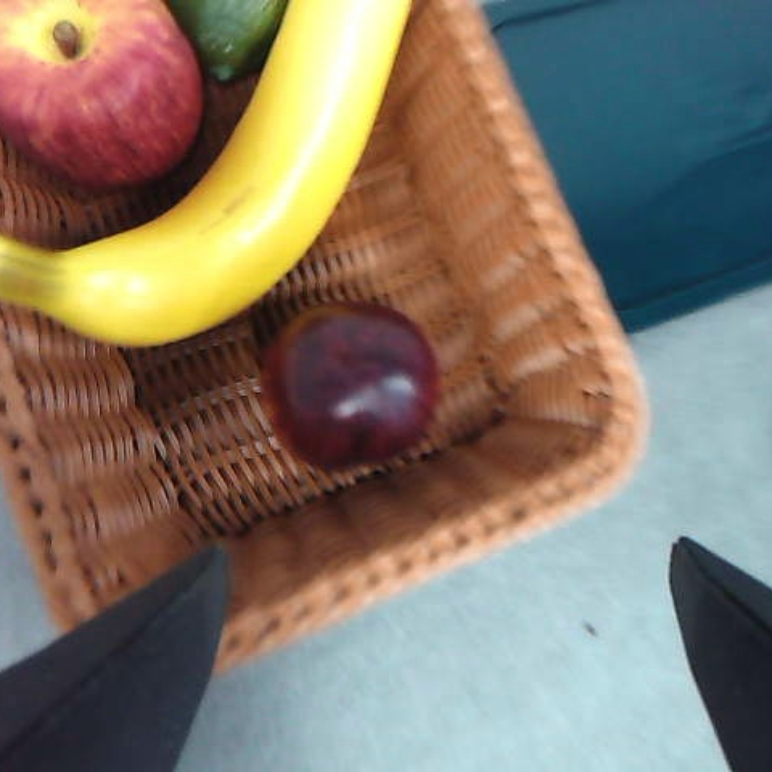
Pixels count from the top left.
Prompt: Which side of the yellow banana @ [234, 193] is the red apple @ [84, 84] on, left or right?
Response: Left

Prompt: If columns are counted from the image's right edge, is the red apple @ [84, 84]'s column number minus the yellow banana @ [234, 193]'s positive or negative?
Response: Positive

